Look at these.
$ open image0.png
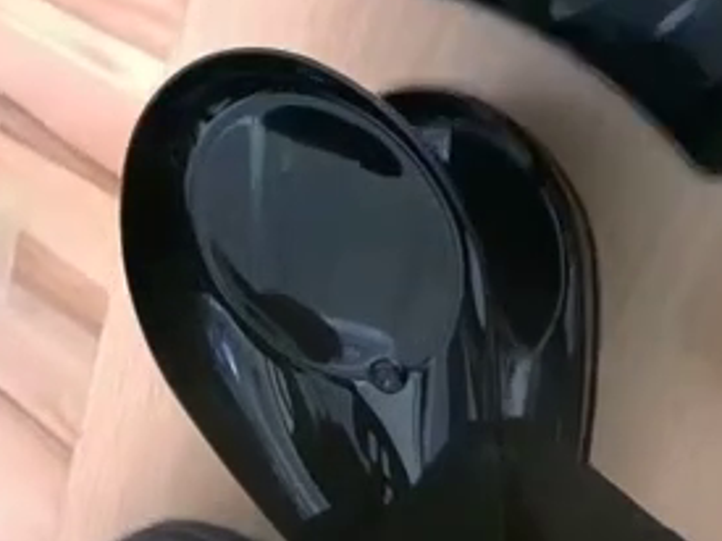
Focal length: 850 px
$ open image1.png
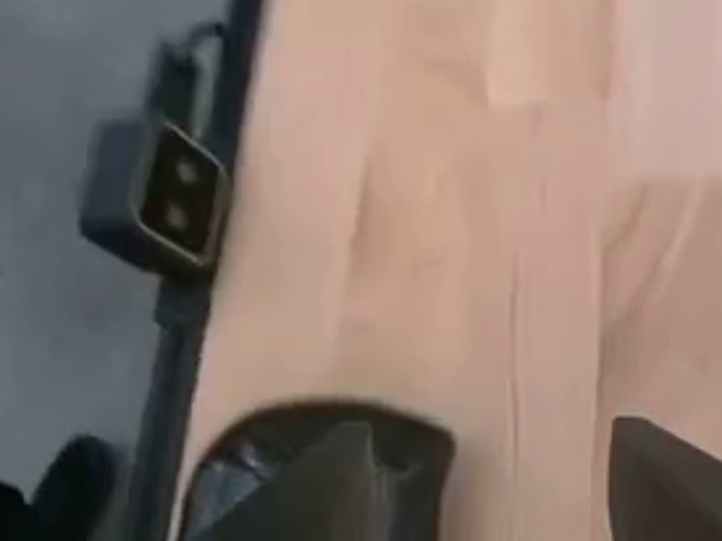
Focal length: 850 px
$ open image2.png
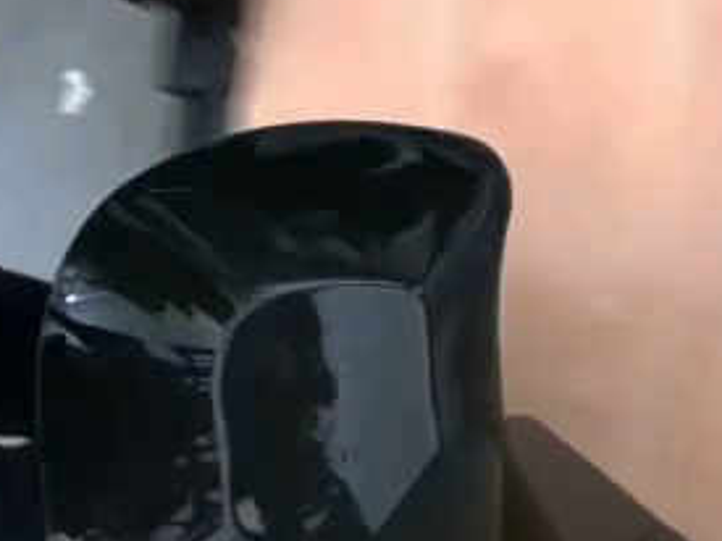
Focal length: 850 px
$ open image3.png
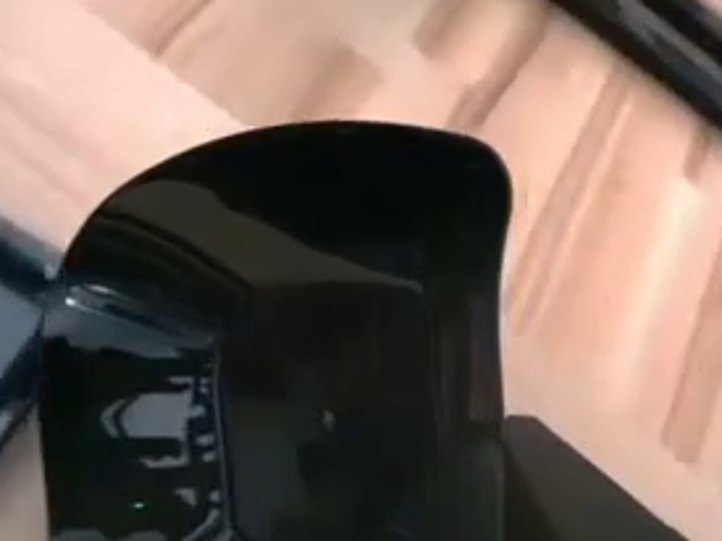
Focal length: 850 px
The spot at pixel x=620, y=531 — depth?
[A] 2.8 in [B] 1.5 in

A

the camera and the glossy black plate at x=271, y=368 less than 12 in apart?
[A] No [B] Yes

B

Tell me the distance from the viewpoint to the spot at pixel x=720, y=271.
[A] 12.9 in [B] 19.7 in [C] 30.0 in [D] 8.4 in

B

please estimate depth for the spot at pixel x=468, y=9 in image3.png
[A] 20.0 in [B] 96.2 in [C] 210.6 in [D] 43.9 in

A

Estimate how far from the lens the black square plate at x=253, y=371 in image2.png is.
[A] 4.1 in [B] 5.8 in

B

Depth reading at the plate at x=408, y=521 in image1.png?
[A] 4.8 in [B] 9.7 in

B

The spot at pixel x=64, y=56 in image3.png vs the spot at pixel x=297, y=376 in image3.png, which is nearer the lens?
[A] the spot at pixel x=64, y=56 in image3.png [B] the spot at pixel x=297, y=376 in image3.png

B

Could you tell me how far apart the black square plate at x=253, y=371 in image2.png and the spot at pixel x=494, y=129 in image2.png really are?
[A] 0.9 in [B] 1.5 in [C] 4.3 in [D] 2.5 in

D

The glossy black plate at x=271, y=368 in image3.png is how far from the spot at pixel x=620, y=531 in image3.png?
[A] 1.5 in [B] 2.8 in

B

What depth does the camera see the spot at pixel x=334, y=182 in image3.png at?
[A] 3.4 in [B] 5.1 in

B

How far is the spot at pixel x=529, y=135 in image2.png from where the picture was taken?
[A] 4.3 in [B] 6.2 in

B

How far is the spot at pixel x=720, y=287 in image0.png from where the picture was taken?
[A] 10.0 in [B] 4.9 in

B

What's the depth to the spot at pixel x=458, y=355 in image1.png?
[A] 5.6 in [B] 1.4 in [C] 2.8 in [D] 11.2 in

D

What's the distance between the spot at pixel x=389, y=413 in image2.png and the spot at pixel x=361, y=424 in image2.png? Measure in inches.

0.2 in.

